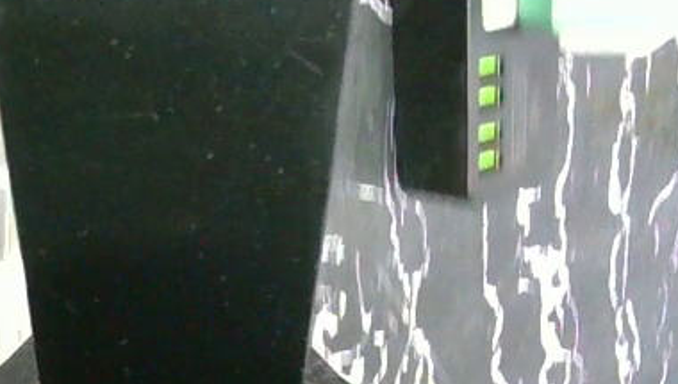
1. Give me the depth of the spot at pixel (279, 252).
About 8.3 cm.
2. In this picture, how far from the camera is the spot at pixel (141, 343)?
It's about 8.7 cm away.
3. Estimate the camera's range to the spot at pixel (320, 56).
It's about 7.1 cm away.
